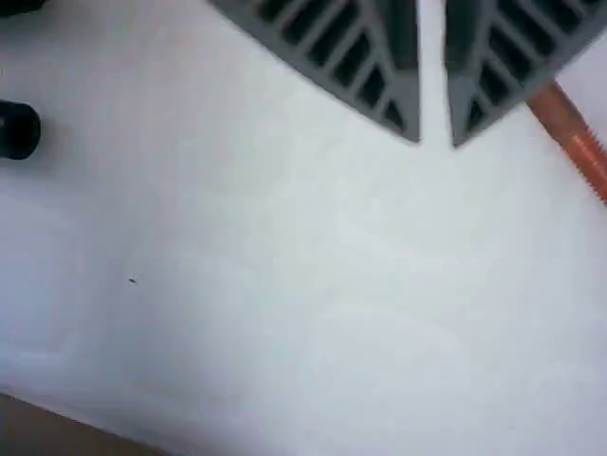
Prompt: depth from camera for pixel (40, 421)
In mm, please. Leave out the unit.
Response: 214

